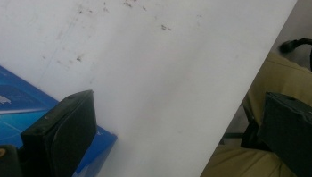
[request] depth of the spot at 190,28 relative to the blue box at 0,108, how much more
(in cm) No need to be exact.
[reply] 11 centimetres
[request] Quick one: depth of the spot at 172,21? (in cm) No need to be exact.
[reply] 30 centimetres
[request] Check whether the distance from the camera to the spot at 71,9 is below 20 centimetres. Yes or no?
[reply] no
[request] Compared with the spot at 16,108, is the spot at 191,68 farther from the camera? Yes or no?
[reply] yes
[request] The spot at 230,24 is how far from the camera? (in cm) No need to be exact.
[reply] 30 centimetres
